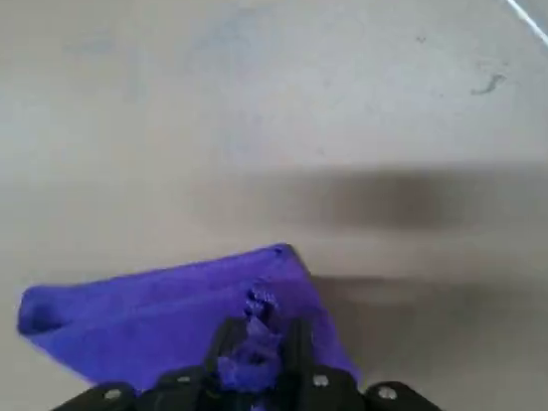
Would you say the point at (115, 275) is behind the point at (305, 140), depth-wise, from the camera's view?
Answer:
Yes
Verify: the point at (350, 285) has smaller depth from the camera than the point at (35, 252).
Answer:
Yes
Work out which of the point at (59, 233) and the point at (327, 302) is closer to the camera.
Answer:
The point at (327, 302)
In this picture, how far from the camera is the point at (277, 234)? No need to be exact.
Answer:
8 inches
